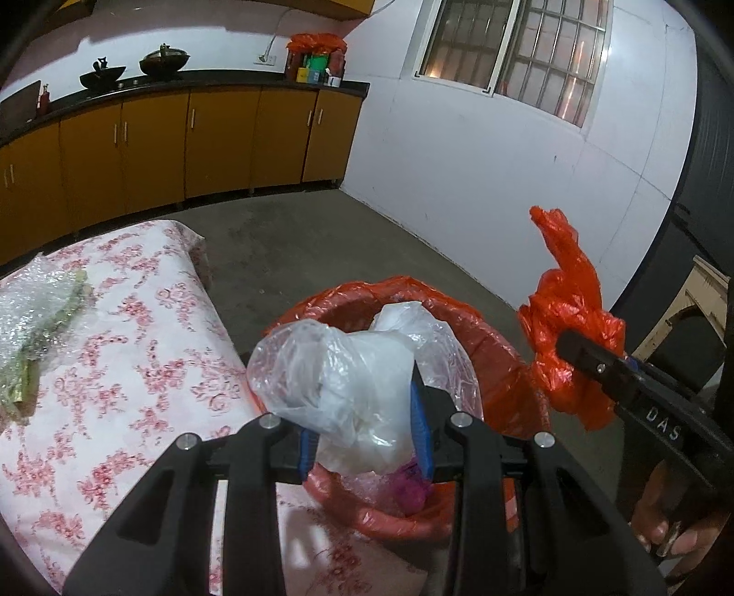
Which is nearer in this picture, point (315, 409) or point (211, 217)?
point (315, 409)

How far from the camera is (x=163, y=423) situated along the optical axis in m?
0.150

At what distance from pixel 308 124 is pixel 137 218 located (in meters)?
1.193

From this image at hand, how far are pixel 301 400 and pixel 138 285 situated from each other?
279 mm

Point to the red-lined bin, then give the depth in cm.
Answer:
(482, 339), 33.1 cm

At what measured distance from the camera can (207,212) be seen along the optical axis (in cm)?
140.0

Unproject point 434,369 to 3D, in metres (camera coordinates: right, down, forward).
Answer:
(0.033, 0.034, 0.132)

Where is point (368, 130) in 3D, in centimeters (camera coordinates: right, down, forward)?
(1.7, -116.6, 169.6)

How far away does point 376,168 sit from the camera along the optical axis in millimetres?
1761

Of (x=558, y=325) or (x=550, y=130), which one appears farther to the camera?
(x=550, y=130)

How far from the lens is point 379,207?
1.861 meters

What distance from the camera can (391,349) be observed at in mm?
117

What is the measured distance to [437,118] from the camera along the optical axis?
1325mm

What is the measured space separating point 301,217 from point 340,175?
64.0cm

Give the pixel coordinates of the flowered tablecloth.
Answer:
[124,349]

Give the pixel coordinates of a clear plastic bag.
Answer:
[340,372]

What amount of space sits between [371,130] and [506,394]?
6.164 ft

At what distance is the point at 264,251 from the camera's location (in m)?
1.230

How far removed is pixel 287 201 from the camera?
169.7 centimetres

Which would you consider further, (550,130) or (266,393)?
(550,130)

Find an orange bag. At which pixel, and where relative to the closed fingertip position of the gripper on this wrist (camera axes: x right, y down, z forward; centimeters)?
(569, 312), offset (12.2, -2.7, 0.6)
